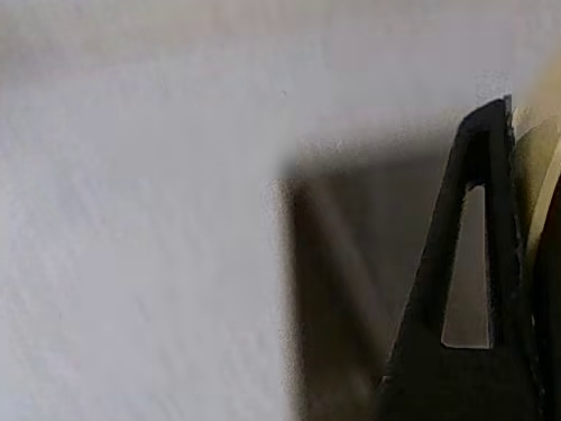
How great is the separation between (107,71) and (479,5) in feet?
0.592

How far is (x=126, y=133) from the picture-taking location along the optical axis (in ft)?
1.116

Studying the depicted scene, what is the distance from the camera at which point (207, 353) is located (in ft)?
0.882

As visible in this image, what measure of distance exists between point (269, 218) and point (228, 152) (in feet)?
0.135

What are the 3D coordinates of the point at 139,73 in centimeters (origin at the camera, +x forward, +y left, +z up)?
(36.0, 6.3, 6.5)

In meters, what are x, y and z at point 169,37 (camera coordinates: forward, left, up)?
(0.370, 0.051, 0.085)

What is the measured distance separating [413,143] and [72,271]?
0.470 feet

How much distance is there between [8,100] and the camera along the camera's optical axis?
370 mm

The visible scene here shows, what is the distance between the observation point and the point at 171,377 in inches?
10.52

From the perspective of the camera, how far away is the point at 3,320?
0.981 feet

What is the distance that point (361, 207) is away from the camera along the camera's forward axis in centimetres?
32.9

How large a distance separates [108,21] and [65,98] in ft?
0.163

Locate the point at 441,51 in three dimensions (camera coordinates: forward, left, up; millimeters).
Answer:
(327, -75, 74)

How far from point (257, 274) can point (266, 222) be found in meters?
0.023

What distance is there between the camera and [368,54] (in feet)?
1.103

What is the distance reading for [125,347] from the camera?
0.916 ft

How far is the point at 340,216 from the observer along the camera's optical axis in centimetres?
32.3
